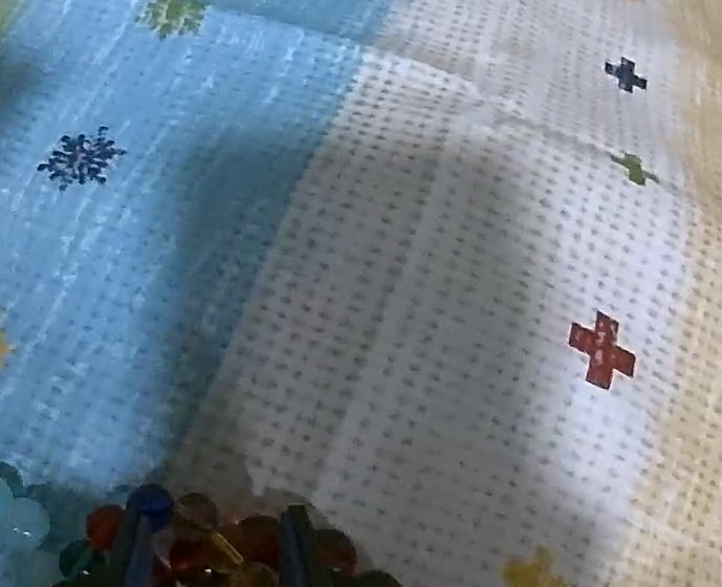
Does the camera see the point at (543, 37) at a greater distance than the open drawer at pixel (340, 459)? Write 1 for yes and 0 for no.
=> I can't spot any open drawer.
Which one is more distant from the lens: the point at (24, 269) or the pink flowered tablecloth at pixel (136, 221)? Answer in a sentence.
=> I can't answer that: there isn't a pink flowered tablecloth in the photo.
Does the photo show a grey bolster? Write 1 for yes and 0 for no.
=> 0
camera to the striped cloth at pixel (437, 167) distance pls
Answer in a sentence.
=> Relative to the camera, the striped cloth at pixel (437, 167) sits at a depth of 0.168 meters.
